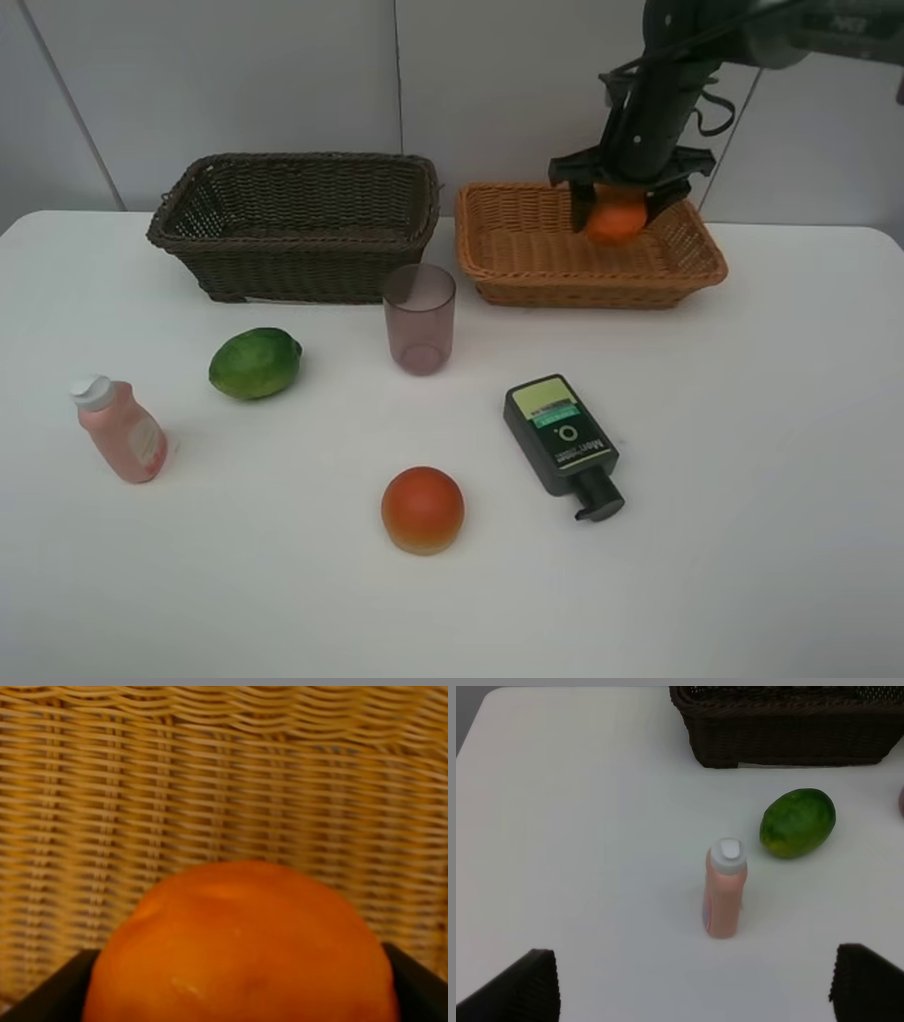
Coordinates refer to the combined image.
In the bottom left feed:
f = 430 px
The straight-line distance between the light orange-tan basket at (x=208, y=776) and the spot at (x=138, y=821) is 36 mm.
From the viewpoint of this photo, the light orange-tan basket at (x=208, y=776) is 185 mm away.
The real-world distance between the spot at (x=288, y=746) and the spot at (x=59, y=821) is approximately 102 mm.
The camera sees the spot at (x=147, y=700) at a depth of 179 mm.
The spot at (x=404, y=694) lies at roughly 174 mm from the camera.
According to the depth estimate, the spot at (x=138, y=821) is 187 mm from the camera.
